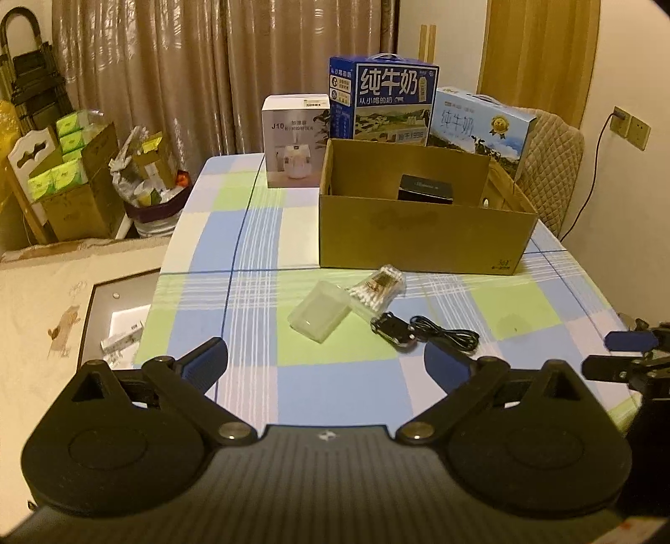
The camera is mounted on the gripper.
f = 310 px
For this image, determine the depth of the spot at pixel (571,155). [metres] 0.803 m.
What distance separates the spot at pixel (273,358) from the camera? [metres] 0.362 m.
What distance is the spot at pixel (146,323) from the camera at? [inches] 15.3 in.
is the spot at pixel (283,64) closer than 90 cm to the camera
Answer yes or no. No.
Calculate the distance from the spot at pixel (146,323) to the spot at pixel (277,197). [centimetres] 36.4 cm.
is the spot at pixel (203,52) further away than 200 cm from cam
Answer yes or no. No.
